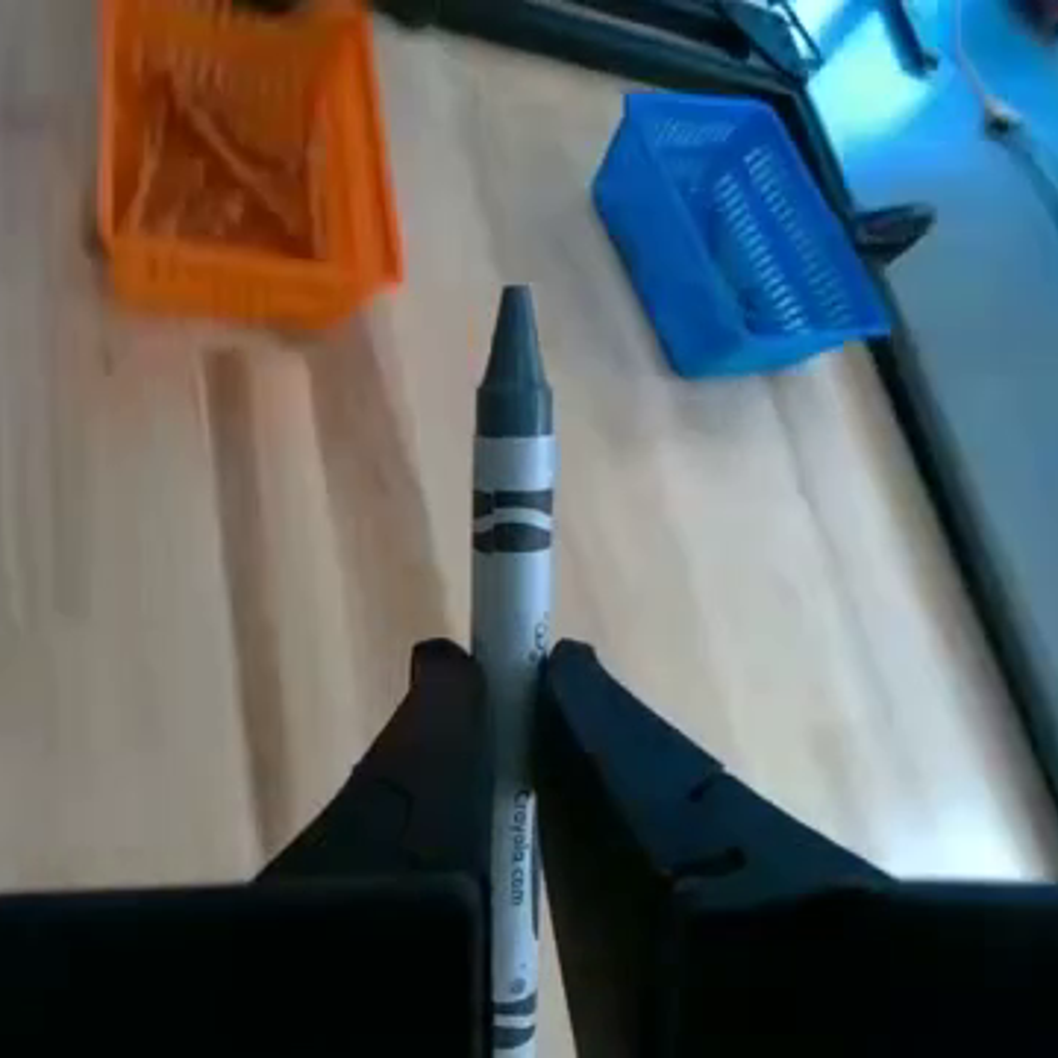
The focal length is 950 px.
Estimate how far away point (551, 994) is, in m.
0.337
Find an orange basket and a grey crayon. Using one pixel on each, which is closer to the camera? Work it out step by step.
Orange basket: at (248, 189), depth ≈ 41.5 cm
Grey crayon: at (515, 445), depth ≈ 9.5 cm
Compare the depths: 9.5 < 41.5
Answer: grey crayon
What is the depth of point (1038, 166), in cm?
289.1
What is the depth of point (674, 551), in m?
0.447
